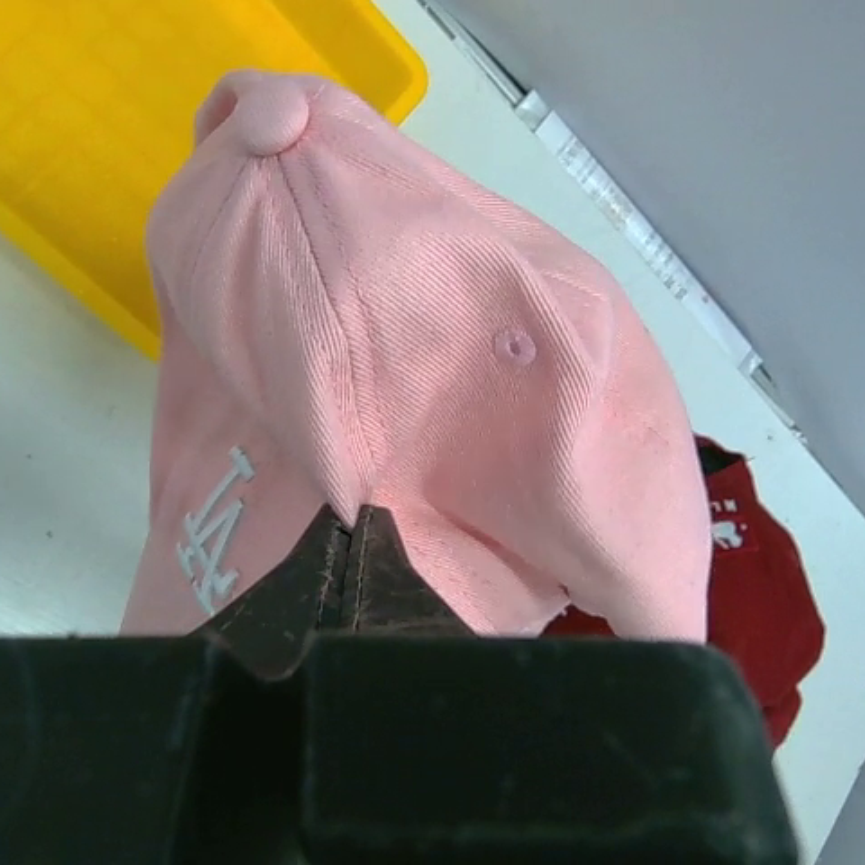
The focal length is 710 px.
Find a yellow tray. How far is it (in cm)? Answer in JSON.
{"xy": [47, 109], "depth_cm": 40.9}
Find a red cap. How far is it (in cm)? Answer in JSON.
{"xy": [764, 620], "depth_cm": 30.2}
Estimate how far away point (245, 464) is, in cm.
16.5
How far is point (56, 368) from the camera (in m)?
0.42
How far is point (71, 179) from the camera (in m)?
0.41
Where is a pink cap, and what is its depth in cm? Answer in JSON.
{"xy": [384, 337], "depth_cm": 14.5}
